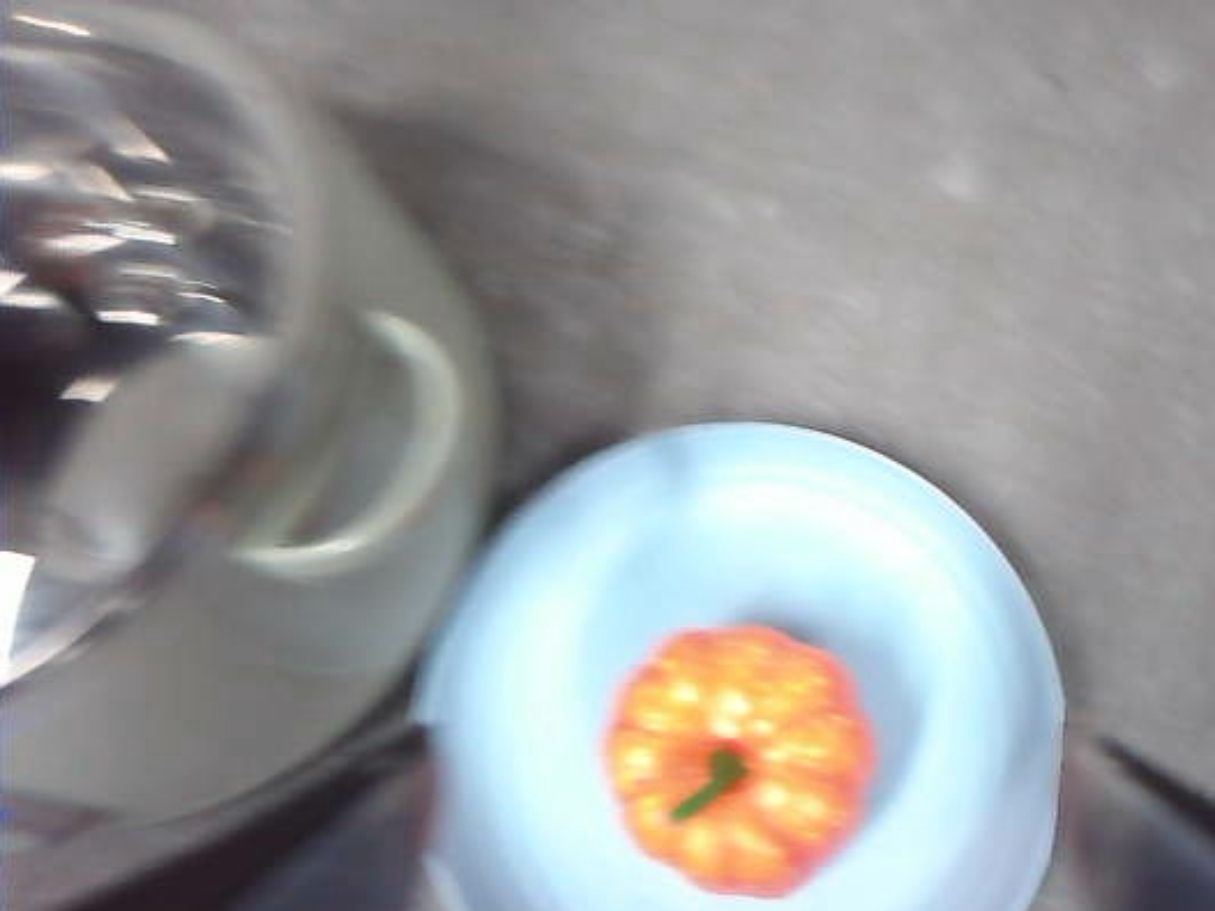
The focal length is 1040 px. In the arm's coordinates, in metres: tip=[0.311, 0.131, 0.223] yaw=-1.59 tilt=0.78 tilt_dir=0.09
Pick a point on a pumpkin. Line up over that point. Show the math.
Pumpkin: at (736, 757)
Where the gripper would land: (811, 886)
Error right in the picture ≈ -0.019 m
Error up in the picture ≈ 0.031 m
Picture right, in the arm's axes = (cos(yaw), sin(yaw)) = (cos(-1.59), sin(-1.59)) = (-0.019, -1.000)
Picture up, in the arm's axes = (-sin(yaw), cos(yaw)) = (1.000, -0.019)
Move = error right × picture right + error up × picture up = -0.019 × (-0.019, -1.000) + 0.031 × (1.000, -0.019) = (0.031, 0.018) m
Goal = tip + move = (0.311, 0.131) + (0.031, 0.018) = (0.342, 0.149) m
Distance to move = √(0.031² + 0.018²) = 0.036 m
Already lined up (within 0.02 m)? 0.036 ≥ 0.02, so no
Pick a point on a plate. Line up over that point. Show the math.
Plate: at (921, 600)
Where the gripper would land: (811, 886)
Error right in the picture ≈ 0.036 m
Error up in the picture ≈ 0.092 m
Picture right, in the arm's axes = (cos(yaw), sin(yaw)) = (cos(-1.59), sin(-1.59)) = (-0.019, -1.000)
Picture up, in the arm's axes = (-sin(yaw), cos(yaw)) = (1.000, -0.019)
Move = error right × picture right + error up × picture up = 0.036 × (-0.019, -1.000) + 0.092 × (1.000, -0.019) = (0.091, -0.038) m
Goal = tip + move = (0.311, 0.131) + (0.091, -0.038) = (0.402, 0.093) m
Distance to move = √(0.091² + (-0.038)²) = 0.099 m
Already lined up (within 0.02 m)? 0.099 ≥ 0.02, so no
